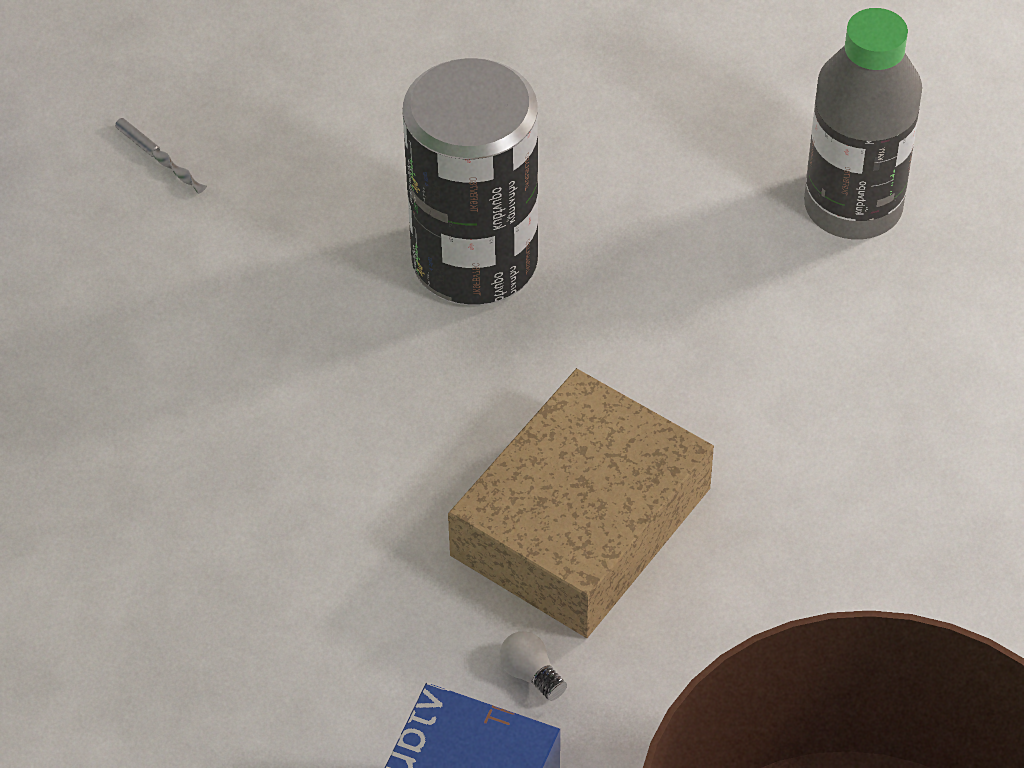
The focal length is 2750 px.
Operator: Report the depth value at the box at 580,502. (in m)
Robot: Roughly 1.30 m
Operator: Report the depth value at the can at 472,180. (in m)
Robot: Roughly 1.34 m
Operator: Report the depth value at the bottle at 863,129. (in m)
Robot: Roughly 1.38 m
Operator: Report the depth value at the bulb at 531,663. (in m)
Robot: Roughly 1.27 m
Operator: Report the depth value at the spot at 673,500. (in m)
Robot: Roughly 1.31 m
Operator: Report the depth value at the spot at 45,459. (in m)
Robot: Roughly 1.37 m
